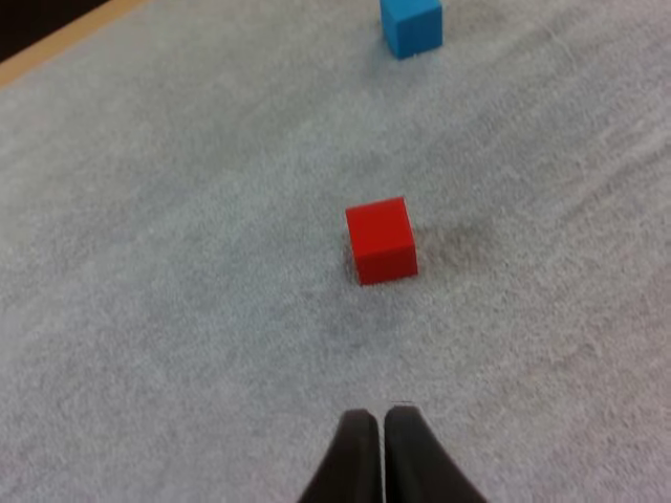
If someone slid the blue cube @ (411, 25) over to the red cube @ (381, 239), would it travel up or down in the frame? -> Down
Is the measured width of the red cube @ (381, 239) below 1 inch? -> No
